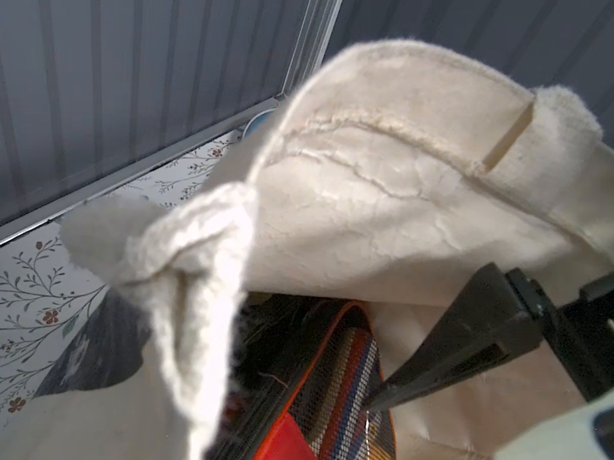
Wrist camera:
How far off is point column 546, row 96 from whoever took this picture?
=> Roughly 17.2cm.
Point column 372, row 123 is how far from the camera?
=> Roughly 16.1cm.
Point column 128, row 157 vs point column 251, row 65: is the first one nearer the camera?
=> Yes.
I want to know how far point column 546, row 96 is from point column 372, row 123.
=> Roughly 5.6cm.
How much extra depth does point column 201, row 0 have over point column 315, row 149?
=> Roughly 39.0cm.
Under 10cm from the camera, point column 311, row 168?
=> No.
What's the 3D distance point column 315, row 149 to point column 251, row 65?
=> Roughly 60.1cm.
